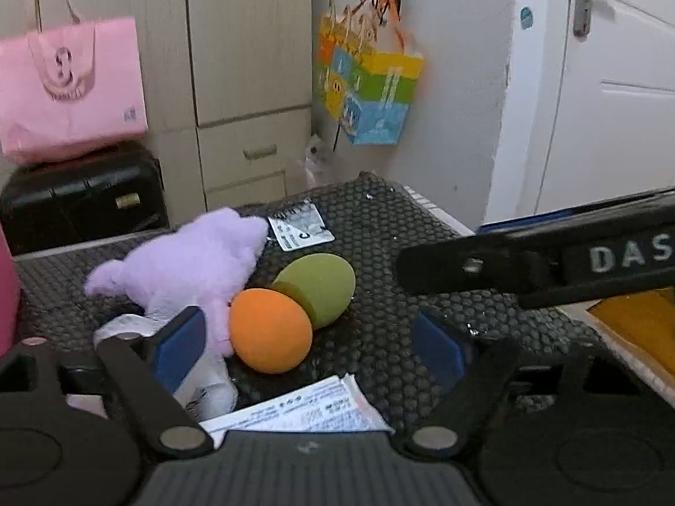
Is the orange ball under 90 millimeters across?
Yes.
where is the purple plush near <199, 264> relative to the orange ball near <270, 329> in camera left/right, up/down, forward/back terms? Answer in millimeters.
left: 43, up: 26, forward: 40
